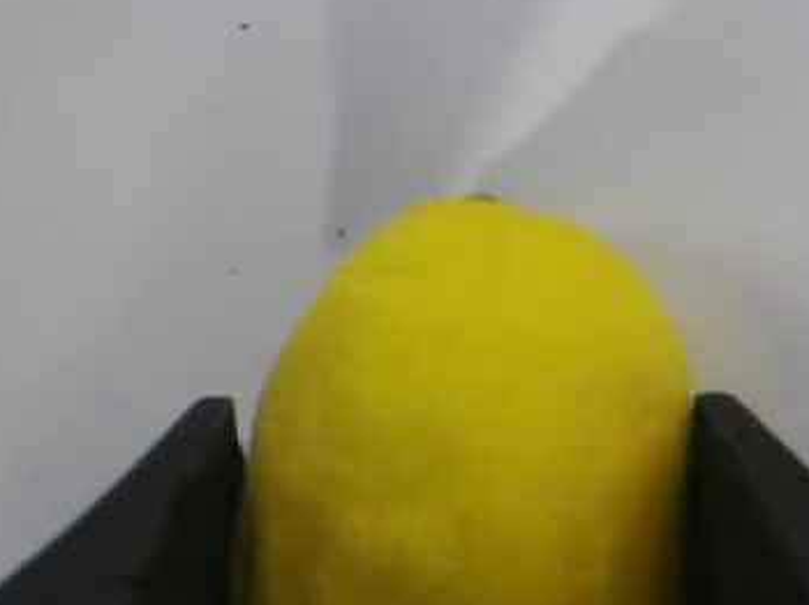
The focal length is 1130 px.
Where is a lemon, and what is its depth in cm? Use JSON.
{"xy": [458, 513], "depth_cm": 9.7}
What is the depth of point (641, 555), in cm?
10.4
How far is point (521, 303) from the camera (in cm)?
10.6
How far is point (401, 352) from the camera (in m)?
0.103
